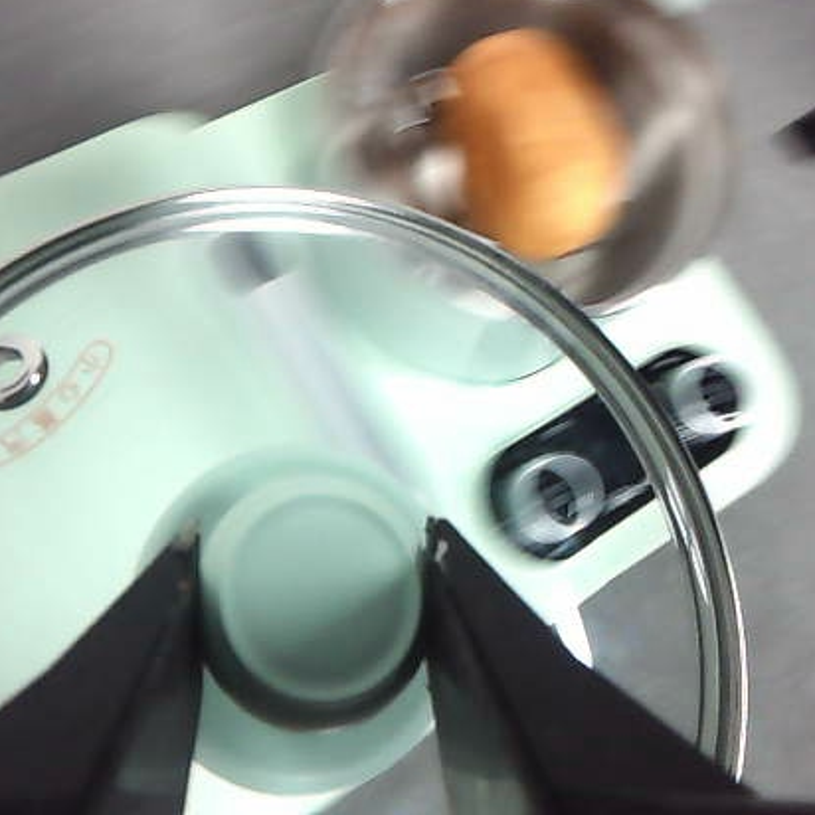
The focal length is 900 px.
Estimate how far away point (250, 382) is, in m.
0.34
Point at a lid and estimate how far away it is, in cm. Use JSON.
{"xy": [177, 368], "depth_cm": 33.5}
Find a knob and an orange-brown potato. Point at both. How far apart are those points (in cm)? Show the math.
Knob: at (550, 499), depth ≈ 35.6 cm
Orange-brown potato: at (529, 117), depth ≈ 33.5 cm
Offset across the image ≈ 14.7 cm
Depth offset = 35.6 - 33.5 = 2.1 cm
Distance = √(offset across the image² + depth offset²) = √(14.7² + 2.1²) = 14.8 cm
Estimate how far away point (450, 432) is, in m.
0.38
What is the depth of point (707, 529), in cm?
16.3
